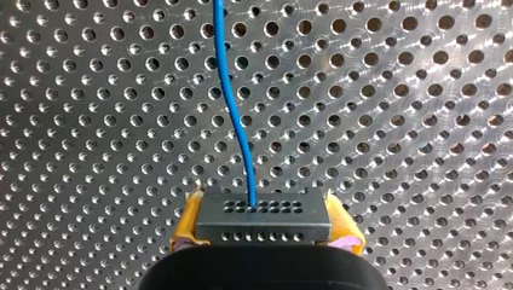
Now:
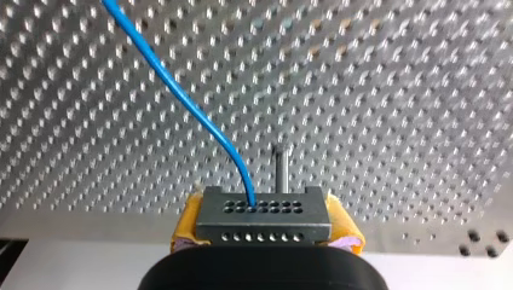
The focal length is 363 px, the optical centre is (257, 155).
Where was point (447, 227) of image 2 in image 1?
out of view
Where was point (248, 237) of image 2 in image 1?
moved
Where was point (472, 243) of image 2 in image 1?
out of view
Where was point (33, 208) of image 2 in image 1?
out of view
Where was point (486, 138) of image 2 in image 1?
out of view
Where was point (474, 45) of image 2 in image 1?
out of view
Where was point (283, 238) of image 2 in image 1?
moved
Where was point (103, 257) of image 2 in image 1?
out of view
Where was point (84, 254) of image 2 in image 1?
out of view
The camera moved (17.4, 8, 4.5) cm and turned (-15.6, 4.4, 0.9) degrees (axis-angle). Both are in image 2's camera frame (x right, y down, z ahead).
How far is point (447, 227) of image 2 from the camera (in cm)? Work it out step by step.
Match in image 1: out of view, so can't triangulate
Depth ≈ 39.0 cm
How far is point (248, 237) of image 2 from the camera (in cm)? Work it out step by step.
Match in image 1: it moved, so can't triangulate
Depth ≈ 11.0 cm
